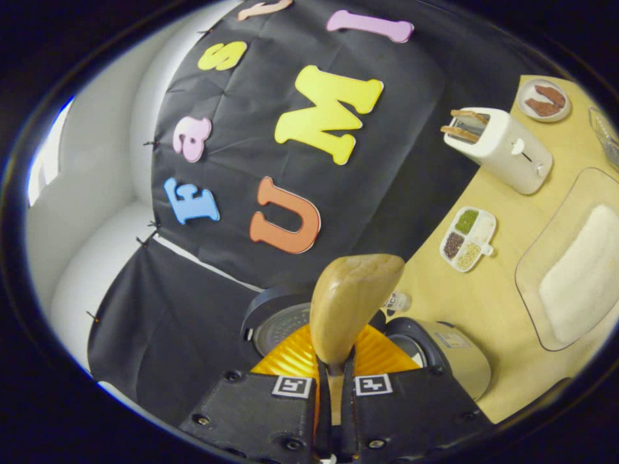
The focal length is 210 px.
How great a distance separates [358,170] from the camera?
0.643 metres

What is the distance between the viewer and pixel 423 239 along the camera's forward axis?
0.682 meters

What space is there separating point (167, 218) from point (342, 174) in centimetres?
99.4

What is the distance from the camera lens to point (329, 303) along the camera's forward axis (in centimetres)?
7.6

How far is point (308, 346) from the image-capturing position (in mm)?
95

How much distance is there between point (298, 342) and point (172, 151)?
3.550 feet

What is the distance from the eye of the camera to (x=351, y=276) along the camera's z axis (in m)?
0.075

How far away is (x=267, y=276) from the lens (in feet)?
3.201

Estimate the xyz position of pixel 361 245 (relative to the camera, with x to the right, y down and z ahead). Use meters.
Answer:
(0.194, 0.056, 0.764)

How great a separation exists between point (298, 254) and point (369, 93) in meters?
0.738

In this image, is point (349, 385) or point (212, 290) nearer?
point (349, 385)

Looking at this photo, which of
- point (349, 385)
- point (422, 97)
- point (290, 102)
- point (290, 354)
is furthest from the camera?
point (290, 102)

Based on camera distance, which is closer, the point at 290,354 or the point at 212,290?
the point at 290,354

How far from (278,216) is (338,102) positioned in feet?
1.745

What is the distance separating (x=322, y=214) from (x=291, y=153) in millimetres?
275

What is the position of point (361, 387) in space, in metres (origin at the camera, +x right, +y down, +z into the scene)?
(0.017, 0.065, 0.054)

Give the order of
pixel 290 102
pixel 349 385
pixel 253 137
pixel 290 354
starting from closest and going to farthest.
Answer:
pixel 349 385 → pixel 290 354 → pixel 290 102 → pixel 253 137

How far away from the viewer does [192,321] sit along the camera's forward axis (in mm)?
822

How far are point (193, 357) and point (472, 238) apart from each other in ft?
3.919

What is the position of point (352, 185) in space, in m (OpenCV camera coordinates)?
(0.142, -0.177, 0.676)

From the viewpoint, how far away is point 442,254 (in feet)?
1.626

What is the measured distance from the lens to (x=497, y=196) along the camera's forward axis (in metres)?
0.337

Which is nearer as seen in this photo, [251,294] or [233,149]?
[233,149]
